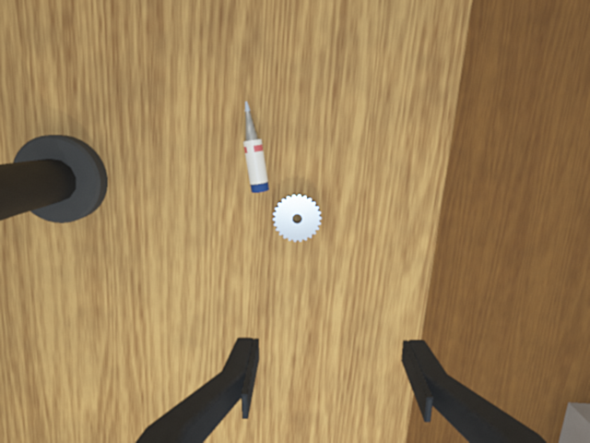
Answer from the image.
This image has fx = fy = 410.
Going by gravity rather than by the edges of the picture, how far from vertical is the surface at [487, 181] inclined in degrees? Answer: 90
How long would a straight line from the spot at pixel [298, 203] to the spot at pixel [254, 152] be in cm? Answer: 6.8
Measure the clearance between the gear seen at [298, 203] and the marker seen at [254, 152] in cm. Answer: 1.7
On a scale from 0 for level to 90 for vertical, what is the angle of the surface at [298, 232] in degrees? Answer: 0
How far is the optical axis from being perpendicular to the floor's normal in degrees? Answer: 78
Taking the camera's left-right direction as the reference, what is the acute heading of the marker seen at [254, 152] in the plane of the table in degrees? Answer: 82
